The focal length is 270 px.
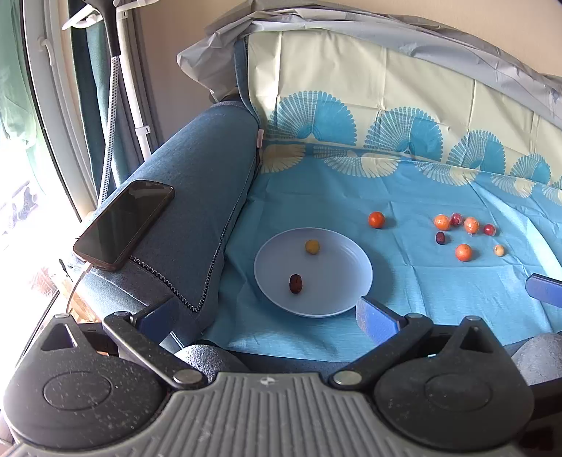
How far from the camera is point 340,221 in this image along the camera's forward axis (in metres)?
0.578

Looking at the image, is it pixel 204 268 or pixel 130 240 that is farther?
pixel 204 268

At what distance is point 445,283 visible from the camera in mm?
433

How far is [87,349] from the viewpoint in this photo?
0.197 feet

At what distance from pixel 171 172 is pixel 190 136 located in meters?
0.168

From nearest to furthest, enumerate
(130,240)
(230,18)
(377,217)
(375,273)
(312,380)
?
(312,380), (130,240), (375,273), (377,217), (230,18)

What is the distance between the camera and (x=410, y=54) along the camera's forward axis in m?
0.605

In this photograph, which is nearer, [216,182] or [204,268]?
[204,268]

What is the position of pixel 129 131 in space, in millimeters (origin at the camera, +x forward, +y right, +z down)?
(826, -542, -354)

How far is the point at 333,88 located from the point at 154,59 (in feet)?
2.338

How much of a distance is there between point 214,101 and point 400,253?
2.368ft

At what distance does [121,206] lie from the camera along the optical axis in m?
0.323

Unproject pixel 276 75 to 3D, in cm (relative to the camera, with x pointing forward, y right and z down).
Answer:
(69.7, -0.9, -44.4)

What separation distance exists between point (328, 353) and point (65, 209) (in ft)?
3.779

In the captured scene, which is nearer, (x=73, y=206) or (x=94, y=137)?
(x=94, y=137)

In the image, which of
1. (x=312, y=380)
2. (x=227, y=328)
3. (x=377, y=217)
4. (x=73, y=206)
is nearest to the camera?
(x=312, y=380)

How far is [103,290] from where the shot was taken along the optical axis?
0.264m

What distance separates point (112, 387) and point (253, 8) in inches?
35.28

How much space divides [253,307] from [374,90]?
67.6 cm

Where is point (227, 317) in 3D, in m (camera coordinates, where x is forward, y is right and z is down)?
(0.383, -0.078, 0.132)

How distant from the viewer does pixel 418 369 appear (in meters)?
0.059

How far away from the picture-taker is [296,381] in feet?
0.193

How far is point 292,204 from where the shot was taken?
0.621 metres
